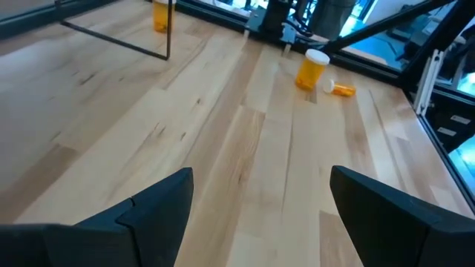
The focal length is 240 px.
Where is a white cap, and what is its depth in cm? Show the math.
Location: (317, 56)
Opposite edges: (305, 53), (329, 60)
Size in pixels = √((329 - 305)² + (60 - 53)²) = 25 px
Physical size ≈ 4.4 cm
Distance from the camera = focal length · physical size / size in pixels = 240 · 4.4 / 25 = 42.2 cm
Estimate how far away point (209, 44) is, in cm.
50.8
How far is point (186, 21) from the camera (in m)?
0.565
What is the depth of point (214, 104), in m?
0.364
